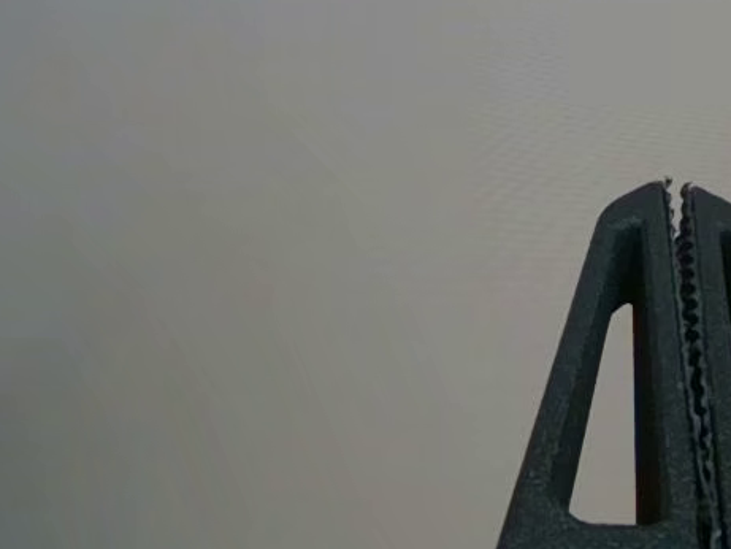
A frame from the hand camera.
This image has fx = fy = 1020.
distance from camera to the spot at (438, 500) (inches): 26.4
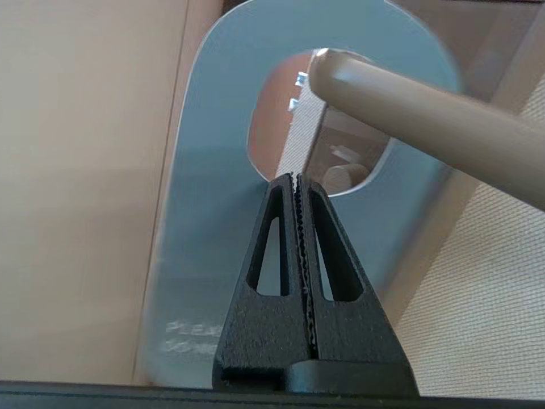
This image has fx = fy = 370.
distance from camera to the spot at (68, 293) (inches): 21.1
